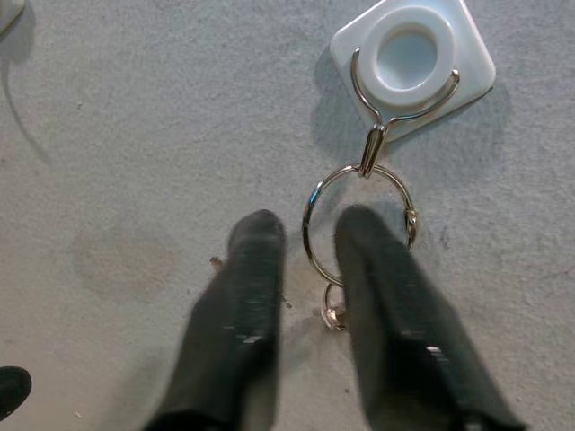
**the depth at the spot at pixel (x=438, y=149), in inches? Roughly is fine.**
4

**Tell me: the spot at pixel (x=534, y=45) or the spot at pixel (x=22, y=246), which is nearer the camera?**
spot at pixel (x=534, y=45)

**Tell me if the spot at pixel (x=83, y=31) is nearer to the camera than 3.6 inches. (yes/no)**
no

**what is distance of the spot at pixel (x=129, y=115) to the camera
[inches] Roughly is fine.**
6

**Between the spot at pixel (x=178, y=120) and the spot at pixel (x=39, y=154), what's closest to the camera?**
spot at pixel (x=178, y=120)

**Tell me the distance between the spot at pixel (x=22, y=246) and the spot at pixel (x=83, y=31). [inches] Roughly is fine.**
5

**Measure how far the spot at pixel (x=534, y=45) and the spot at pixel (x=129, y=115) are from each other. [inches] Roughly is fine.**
6

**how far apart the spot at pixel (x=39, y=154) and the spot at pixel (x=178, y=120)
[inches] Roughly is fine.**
4

